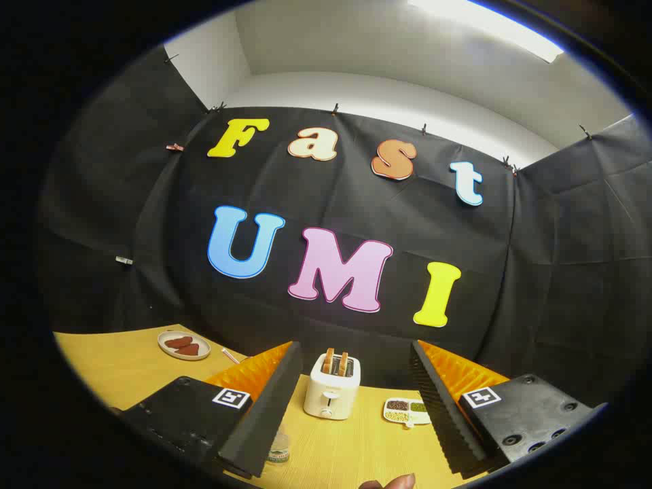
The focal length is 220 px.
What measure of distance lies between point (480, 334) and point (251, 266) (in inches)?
38.22

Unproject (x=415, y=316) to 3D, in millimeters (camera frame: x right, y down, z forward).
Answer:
(318, 300, 723)

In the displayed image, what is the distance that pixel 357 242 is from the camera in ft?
2.627

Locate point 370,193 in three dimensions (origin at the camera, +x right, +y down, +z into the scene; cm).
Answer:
(17.0, -23.3, 84.4)

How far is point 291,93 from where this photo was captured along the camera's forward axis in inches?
46.76

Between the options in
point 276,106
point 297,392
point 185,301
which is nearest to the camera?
point 297,392

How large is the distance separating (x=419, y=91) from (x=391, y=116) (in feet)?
2.172

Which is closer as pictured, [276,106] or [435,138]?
[435,138]

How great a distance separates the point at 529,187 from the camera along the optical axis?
2.386 ft

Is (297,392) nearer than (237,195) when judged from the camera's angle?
Yes

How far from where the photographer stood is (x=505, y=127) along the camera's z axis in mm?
1097

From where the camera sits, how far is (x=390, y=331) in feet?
2.357

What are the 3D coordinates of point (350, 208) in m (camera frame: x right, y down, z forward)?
(0.089, -0.156, 0.835)

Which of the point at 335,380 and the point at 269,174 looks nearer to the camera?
the point at 335,380

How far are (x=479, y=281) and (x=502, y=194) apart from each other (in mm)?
516

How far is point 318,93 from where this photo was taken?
117.5cm

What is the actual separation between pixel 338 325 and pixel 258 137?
104.9cm

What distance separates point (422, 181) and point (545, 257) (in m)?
0.664

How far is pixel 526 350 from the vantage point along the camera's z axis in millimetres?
504

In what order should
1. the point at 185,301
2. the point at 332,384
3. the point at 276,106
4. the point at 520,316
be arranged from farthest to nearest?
the point at 276,106
the point at 185,301
the point at 520,316
the point at 332,384

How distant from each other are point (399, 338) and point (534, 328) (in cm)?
58.1

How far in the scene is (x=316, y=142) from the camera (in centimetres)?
93.0

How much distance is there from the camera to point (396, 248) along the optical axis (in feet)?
2.574
